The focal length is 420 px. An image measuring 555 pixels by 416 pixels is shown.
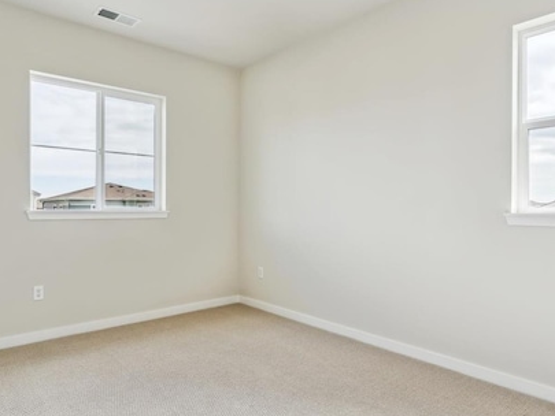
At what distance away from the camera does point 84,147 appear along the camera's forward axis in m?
3.76

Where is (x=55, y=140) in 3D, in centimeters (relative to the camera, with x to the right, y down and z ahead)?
(-191, -59, 359)

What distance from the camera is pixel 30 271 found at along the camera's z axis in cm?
341

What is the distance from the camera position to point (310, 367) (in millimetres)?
2935

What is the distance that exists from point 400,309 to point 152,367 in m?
1.87

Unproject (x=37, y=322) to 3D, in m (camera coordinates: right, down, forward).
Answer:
(-1.98, 0.94, 3.45)

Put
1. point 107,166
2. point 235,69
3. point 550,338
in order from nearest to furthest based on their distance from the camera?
point 550,338 → point 107,166 → point 235,69

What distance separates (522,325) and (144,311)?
319 cm

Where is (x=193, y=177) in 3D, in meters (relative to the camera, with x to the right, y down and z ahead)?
(-0.89, -0.33, 4.45)

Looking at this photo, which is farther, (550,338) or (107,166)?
(107,166)

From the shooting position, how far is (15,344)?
3.32 metres

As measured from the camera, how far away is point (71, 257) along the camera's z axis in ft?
11.9

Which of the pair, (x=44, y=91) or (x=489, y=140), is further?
(x=44, y=91)

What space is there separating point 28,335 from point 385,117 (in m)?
3.37

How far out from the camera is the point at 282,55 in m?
4.27

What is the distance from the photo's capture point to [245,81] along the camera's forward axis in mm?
4759

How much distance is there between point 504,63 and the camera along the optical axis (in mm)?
2629

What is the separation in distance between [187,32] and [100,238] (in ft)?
6.67

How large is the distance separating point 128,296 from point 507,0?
381 centimetres

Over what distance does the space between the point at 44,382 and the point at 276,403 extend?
1490 millimetres

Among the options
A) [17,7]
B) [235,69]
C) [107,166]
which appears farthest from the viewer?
[235,69]

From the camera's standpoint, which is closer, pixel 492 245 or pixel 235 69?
pixel 492 245

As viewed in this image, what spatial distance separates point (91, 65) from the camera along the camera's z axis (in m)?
3.71
